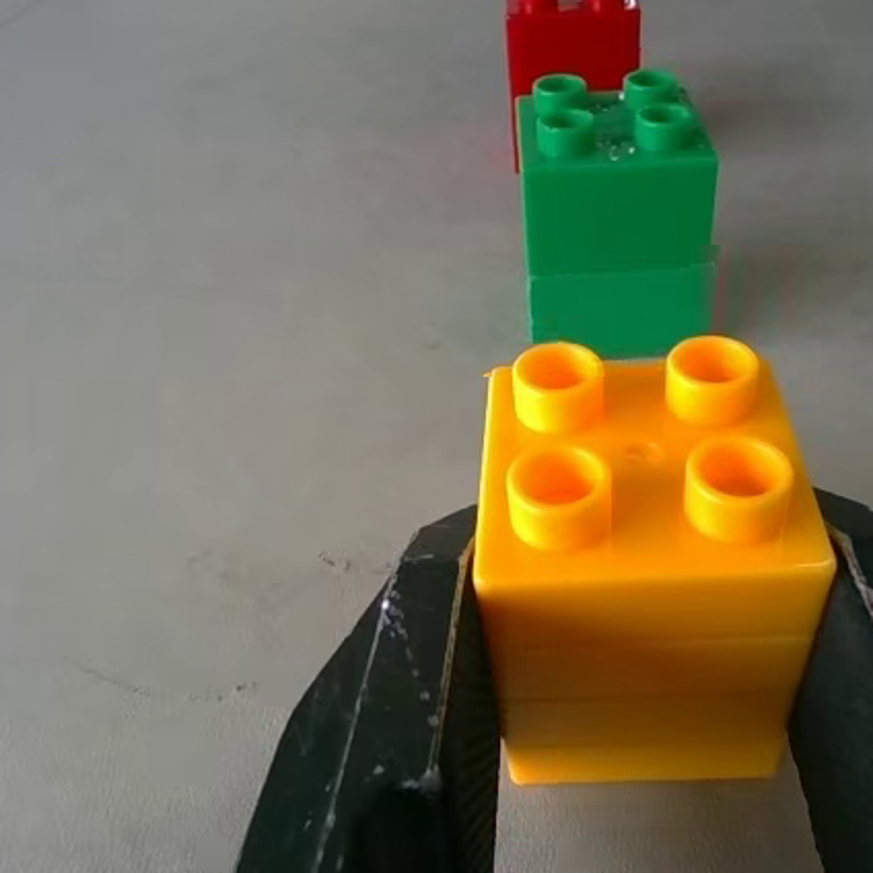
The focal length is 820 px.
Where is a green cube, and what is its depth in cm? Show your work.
Position in the image: (620, 165)
Edge pixels: (522, 176), (717, 165)
Size in pixels = √((717 - 522)² + (176 - 165)²) = 195 px
Real size ≈ 3.2 cm
Distance from the camera = focal length × real size / size in pixels = 820 × 3.2 / 195 = 13.5 cm
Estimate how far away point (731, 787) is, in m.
0.084
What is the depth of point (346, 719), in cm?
6.4
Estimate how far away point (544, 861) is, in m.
0.082
